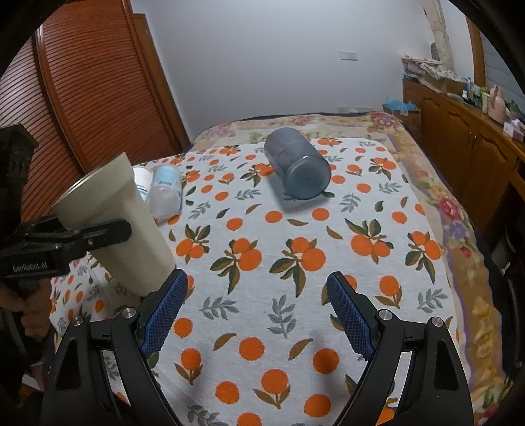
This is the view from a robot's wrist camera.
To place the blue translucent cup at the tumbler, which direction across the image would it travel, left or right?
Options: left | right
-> left
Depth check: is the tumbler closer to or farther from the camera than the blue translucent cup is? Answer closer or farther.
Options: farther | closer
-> closer
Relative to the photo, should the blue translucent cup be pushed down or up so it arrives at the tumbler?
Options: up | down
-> down
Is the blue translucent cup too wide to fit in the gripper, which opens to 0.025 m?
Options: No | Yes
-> Yes
